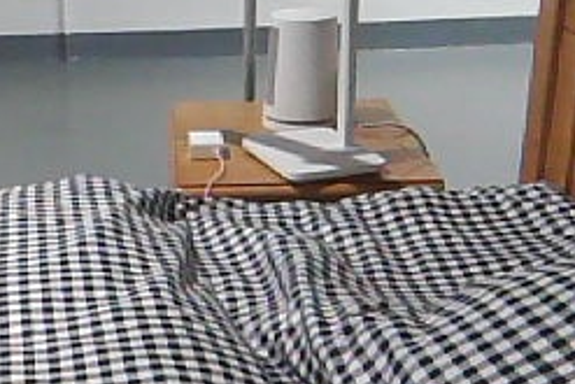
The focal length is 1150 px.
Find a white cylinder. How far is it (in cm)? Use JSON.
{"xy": [303, 36], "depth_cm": 190.6}
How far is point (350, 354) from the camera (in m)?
1.002
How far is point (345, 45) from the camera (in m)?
1.746
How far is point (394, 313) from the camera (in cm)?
103.6
